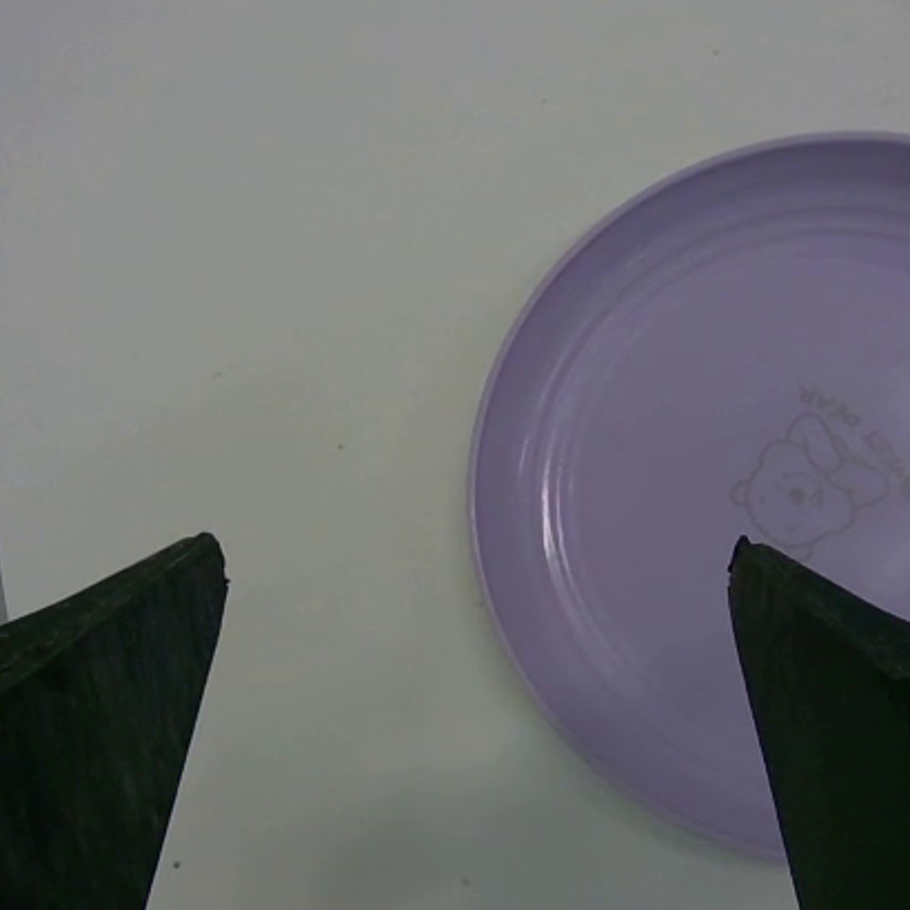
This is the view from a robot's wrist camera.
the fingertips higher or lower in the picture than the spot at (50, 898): higher
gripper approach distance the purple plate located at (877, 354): 10 centimetres
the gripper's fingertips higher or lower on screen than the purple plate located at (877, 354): lower
